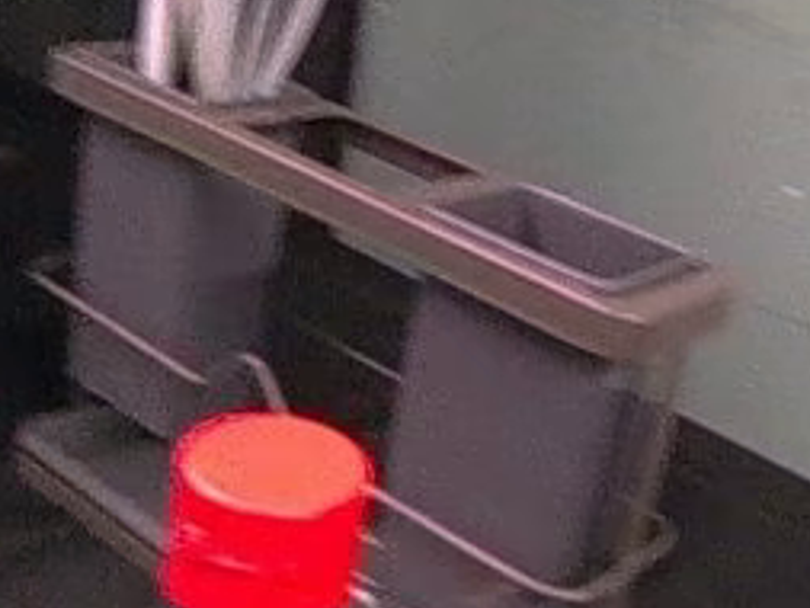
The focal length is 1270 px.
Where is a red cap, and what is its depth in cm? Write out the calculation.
Position in the image: (270, 488)
Opposite edges: (167, 514), (361, 537)
Span in pixels = sqrt((361 - 167)^2 + (537 - 514)^2) = 195 px
True span: about 2.8 cm
Depth = focal length * true span / span in pixels = 1270 * 2.8 / 195 = 18.2 cm
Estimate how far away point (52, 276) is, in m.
0.455
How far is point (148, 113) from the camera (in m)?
0.386
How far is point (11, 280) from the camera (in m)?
0.602
